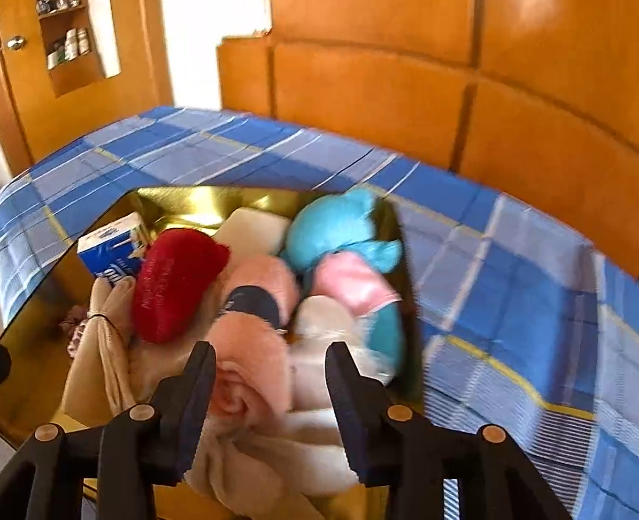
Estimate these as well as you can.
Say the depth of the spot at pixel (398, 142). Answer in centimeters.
The camera is 51.5 cm from the spot at pixel (398, 142).
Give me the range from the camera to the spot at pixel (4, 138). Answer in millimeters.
918 mm.
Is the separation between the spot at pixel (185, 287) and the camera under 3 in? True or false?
False.
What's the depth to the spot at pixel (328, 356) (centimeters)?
That's 11.2 cm.
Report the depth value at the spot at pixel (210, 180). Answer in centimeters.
The camera is 41.7 cm from the spot at pixel (210, 180).
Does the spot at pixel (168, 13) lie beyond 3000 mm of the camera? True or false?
False.
